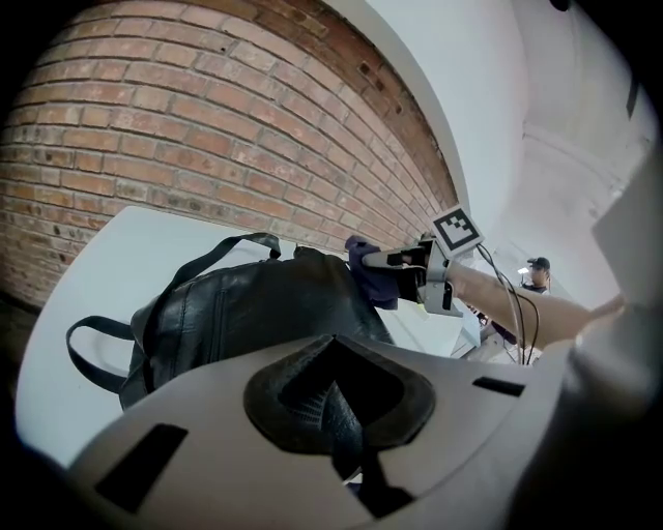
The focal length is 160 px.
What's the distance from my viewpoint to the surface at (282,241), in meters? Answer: 0.539
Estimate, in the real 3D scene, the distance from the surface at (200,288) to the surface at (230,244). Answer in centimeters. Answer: 18.4
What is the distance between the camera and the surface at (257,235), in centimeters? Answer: 32.4
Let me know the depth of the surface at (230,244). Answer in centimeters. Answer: 32.8
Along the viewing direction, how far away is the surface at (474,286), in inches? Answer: 7.1
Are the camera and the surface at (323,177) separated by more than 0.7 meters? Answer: No.
